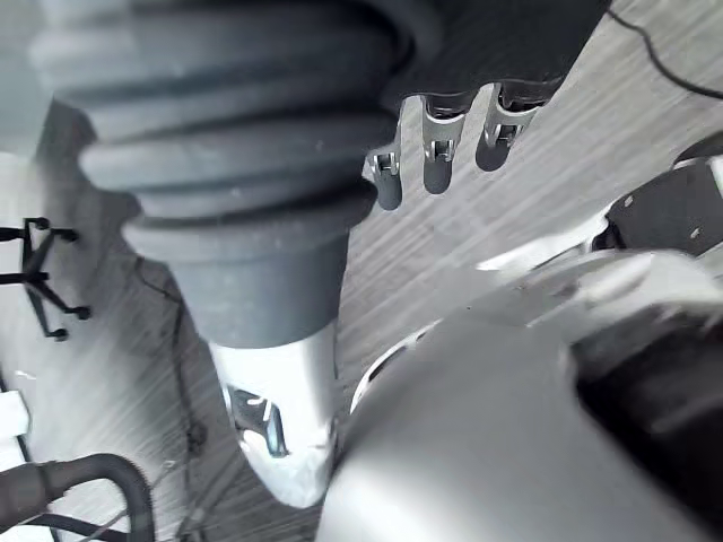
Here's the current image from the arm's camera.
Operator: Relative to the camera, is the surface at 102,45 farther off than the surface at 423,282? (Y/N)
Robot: N
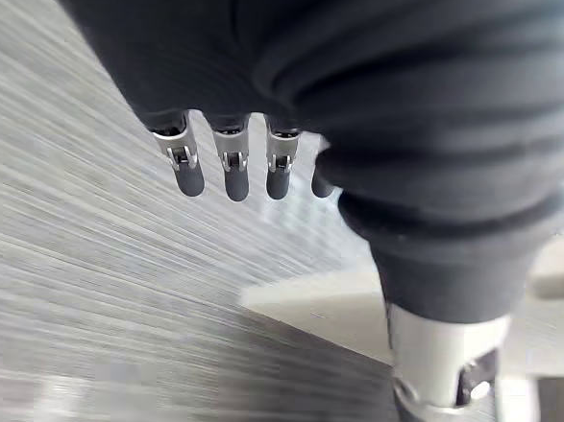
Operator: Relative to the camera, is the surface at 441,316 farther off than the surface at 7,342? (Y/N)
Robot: N
